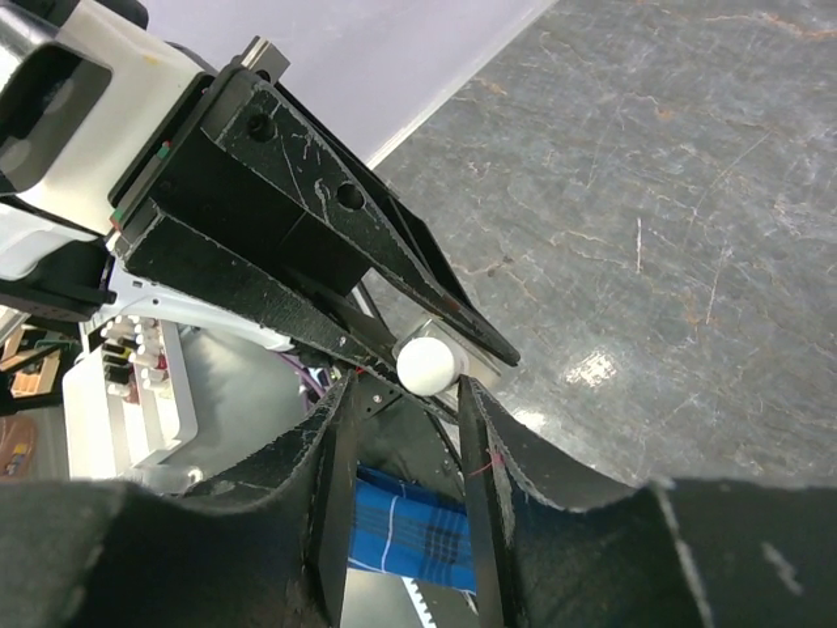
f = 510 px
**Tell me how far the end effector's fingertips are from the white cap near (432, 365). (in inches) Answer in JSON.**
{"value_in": 0.4}

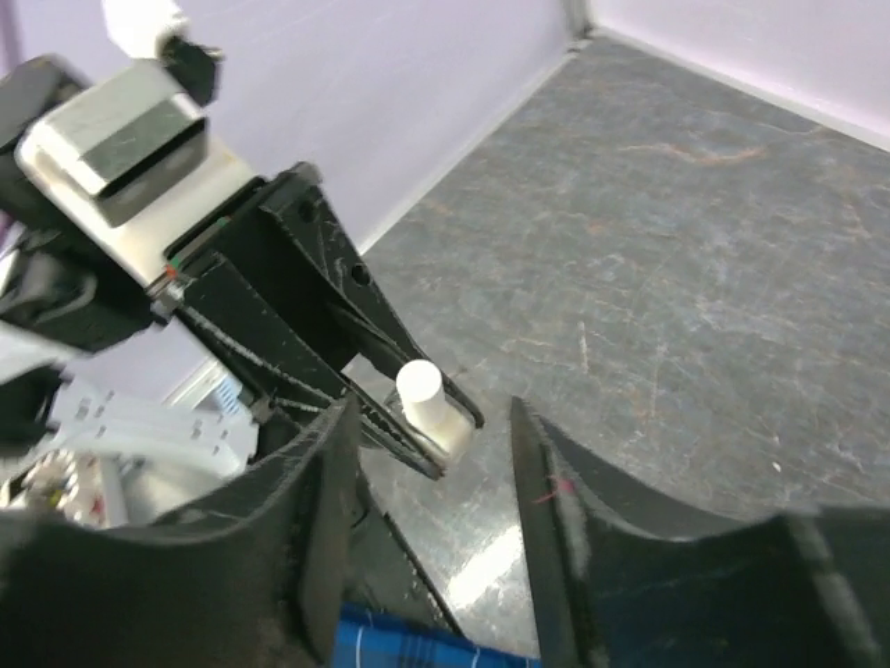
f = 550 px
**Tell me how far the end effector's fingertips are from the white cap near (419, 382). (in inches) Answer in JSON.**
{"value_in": 1.6}

